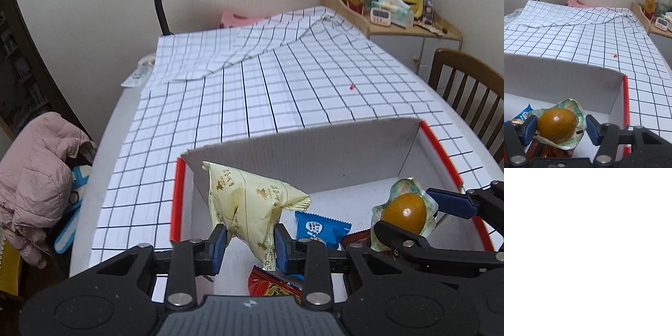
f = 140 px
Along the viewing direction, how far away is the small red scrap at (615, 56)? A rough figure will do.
47 cm

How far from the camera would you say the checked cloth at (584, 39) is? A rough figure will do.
54 cm

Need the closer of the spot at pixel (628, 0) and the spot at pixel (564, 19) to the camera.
the spot at pixel (564, 19)

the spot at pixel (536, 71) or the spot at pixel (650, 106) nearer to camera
the spot at pixel (536, 71)

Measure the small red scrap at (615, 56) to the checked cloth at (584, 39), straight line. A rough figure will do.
15 cm

